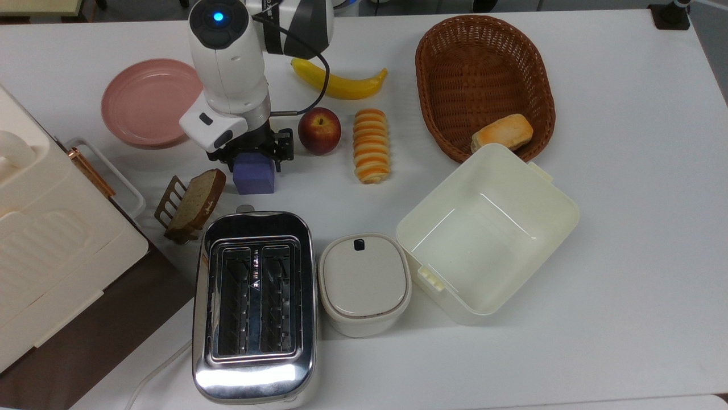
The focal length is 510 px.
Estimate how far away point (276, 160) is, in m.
0.865
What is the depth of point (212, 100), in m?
0.677
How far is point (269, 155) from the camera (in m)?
0.837
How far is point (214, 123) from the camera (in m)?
0.694
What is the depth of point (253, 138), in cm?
76.2
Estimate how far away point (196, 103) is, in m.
0.706
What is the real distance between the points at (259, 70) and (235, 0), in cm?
8.6
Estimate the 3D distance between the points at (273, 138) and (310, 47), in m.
0.187
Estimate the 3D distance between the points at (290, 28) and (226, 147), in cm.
26.4
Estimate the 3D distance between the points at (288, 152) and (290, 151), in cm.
0.6
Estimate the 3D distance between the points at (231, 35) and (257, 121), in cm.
15.6
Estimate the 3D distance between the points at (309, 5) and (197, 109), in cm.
20.9
